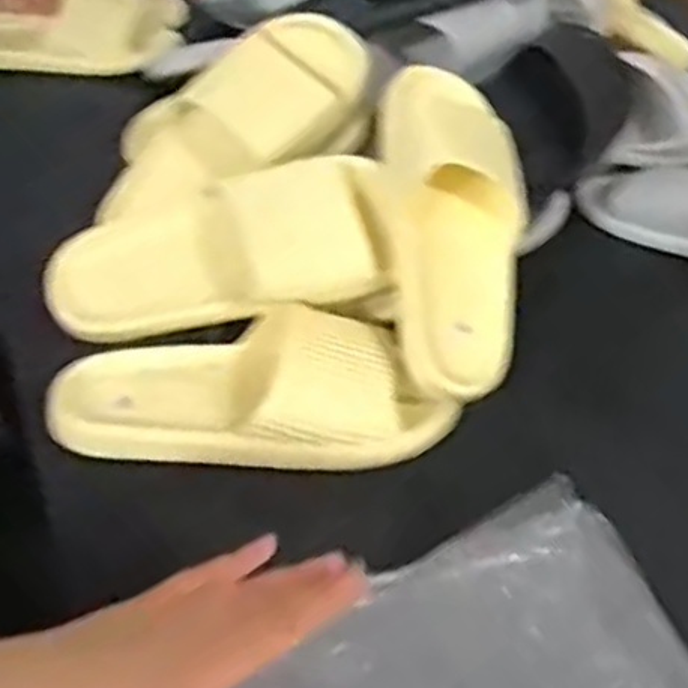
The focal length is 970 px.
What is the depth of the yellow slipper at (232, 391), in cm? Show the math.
Edges: (45, 404), (462, 406)
Real span parallel to the image plane ≈ 27.6 cm
Span in pixels = √((462 - 45)² + (406 - 404)²) = 417 px
Depth = focal length × real span / span in pixels = 970 × 27.6 / 417 = 64.2 cm
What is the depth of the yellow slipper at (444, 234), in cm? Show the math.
Edges: (407, 66), (487, 396)
Real span parallel to the image plane ≈ 24.1 cm
Span in pixels = √((487 - 407)² + (396 - 66)²) = 340 px
Depth = focal length × real span / span in pixels = 970 × 24.1 / 340 = 68.8 cm
